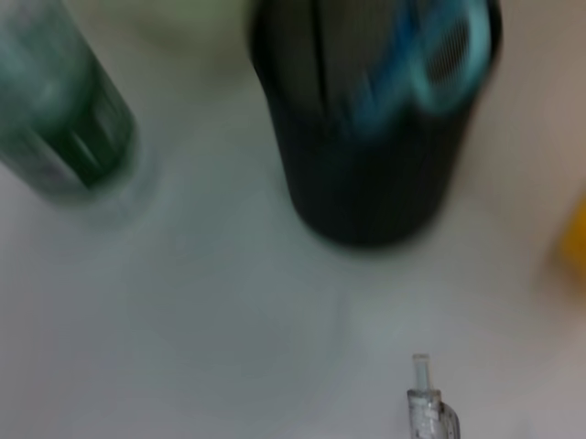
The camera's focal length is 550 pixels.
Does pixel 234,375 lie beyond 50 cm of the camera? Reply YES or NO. NO.
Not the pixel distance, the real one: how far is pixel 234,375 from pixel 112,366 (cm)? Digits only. 5.6
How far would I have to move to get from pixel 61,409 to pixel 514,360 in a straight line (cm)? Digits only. 19.7
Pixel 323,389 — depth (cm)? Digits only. 24.0
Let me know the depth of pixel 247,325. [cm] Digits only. 25.2
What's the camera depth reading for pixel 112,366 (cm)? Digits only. 25.0
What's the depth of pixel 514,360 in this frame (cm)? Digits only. 23.8
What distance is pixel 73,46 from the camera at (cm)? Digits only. 21.5
